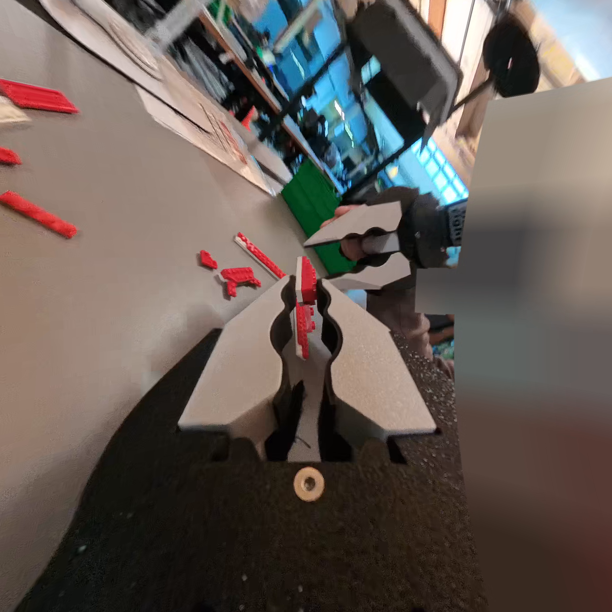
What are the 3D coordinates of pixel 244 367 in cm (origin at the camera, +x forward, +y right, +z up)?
(7.9, -1.9, -1.9)

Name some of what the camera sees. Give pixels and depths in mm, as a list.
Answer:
- grey table [116,265]: 170 mm
- small red lego assembly [307,275]: 160 mm

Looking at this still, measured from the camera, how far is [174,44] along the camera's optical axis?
3253mm

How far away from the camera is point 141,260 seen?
18.9 centimetres

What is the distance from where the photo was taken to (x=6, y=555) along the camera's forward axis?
0.08 meters

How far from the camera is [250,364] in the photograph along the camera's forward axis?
0.08 meters

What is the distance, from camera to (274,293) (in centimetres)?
11.7

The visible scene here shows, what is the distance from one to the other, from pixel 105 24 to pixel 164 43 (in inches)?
4.09

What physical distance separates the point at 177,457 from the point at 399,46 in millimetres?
778

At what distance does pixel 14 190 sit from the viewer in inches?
5.63

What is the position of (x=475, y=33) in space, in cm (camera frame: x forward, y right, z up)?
(351.0, 232.0, 372.3)

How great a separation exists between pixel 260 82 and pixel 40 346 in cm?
244.4

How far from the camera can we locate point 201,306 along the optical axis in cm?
21.4

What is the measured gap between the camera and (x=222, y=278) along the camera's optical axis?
0.848 ft

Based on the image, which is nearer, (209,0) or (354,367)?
(354,367)

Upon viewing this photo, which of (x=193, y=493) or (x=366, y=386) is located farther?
(x=366, y=386)

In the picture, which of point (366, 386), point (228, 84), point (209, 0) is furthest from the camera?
point (228, 84)

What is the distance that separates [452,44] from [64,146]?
606.6 cm
